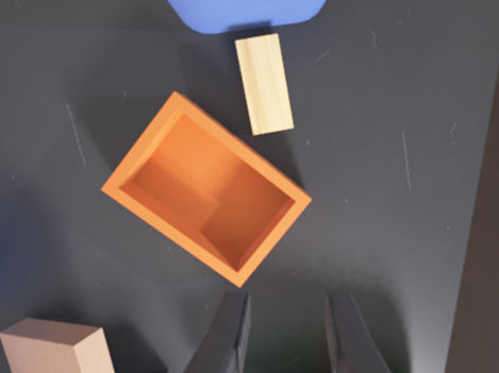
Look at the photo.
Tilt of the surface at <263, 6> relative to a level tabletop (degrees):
90
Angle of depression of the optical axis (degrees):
81
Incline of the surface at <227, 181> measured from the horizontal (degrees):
0
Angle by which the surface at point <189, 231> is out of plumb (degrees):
1
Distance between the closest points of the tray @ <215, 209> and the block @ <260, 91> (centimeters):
0.9
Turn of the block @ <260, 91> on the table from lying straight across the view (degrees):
79
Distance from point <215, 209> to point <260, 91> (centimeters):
8.4
